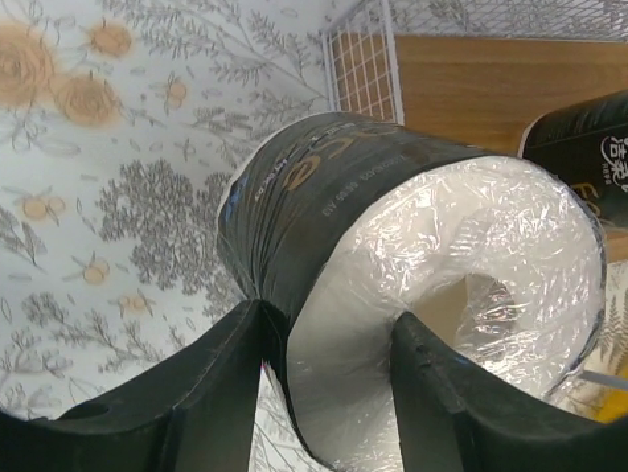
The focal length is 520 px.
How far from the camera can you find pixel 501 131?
1.295 ft

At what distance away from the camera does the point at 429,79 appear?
37.1 cm

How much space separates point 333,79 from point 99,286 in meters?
0.197

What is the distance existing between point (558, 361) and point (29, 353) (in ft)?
0.884

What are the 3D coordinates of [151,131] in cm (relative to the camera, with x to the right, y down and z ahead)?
(-9.6, -6.2, 31.3)

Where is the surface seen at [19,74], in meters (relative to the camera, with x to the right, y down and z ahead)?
(-0.161, -0.088, 0.288)

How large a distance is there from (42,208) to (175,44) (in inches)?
4.86

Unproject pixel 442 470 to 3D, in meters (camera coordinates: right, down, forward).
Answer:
(0.018, 0.032, 0.070)

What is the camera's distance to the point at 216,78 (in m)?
0.328

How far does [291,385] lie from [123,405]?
0.054m

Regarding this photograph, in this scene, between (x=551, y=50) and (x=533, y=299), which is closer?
(x=533, y=299)

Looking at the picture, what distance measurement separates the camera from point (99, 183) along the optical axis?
11.89 inches

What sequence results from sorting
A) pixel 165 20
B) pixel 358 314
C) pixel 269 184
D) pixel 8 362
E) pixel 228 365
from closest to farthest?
pixel 228 365, pixel 358 314, pixel 269 184, pixel 8 362, pixel 165 20

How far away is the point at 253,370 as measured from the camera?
12.2cm

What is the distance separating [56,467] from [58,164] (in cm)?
28.7

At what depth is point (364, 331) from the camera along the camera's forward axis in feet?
0.413

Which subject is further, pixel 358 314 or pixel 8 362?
pixel 8 362

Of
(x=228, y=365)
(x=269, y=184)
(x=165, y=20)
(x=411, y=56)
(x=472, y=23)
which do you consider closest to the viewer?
(x=228, y=365)

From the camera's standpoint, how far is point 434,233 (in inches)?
4.92

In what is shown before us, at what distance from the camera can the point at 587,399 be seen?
0.446m

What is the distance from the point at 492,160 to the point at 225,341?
0.076m

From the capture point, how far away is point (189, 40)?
322mm

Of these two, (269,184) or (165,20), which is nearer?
(269,184)
